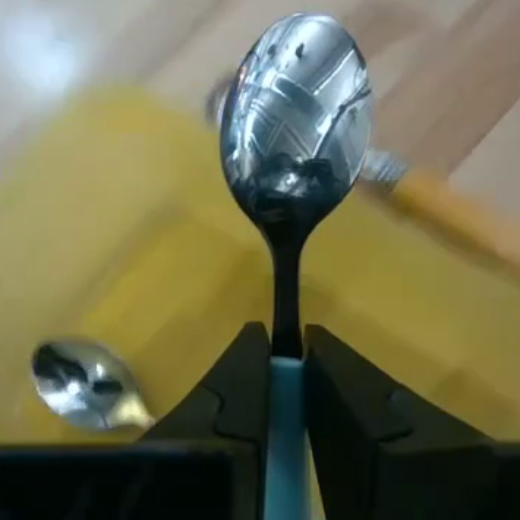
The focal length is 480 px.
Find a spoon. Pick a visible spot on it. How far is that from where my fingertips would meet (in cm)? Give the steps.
Where the fingertips would meet: at (285, 343), depth ≈ 11.0 cm
Spoon: at (298, 110), depth ≈ 8.7 cm
Ahead = object depth - fingertip depth = 8.7 - 11.0 = -2.3 cm
Right of the fingertips ≈ 0.0 cm
Down from the fingertips ≈ -4.7 cm
Distance = sqrt(ahead^2 + right^2 + down^2) = sqrt((-2.3)^2 + 0.0^2 + (-4.7)^2) = 5.2 cm
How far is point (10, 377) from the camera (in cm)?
18.6
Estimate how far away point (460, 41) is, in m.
0.200
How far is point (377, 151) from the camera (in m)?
0.182
